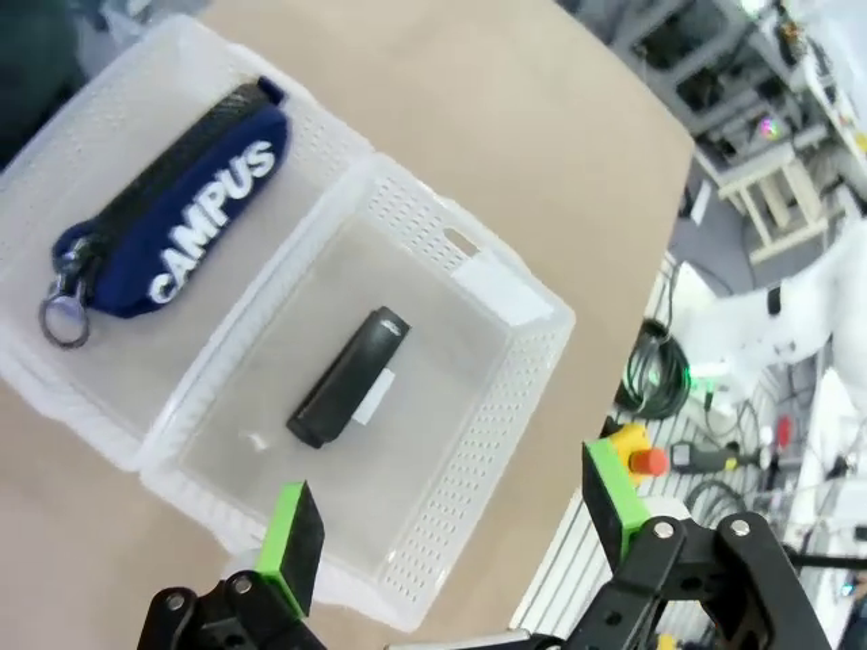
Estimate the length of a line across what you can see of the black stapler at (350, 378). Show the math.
Actual size ≈ 3.3 cm
Endpoints: (331, 364), (368, 392)
Apparent size = √((368 - 331)² + (392 - 364)²) = 46 px
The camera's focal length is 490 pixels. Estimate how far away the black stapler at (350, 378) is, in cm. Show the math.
Depth = focal length × actual size / apparent size = 490 × 3.3 / 46 = 35.2 cm
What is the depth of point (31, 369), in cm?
26.0
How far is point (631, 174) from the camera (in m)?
0.588
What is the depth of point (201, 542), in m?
0.319
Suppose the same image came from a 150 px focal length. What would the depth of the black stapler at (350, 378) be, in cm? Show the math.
Depth = focal length × actual size / apparent size = 150 × 3.3 / 46 = 10.8 cm
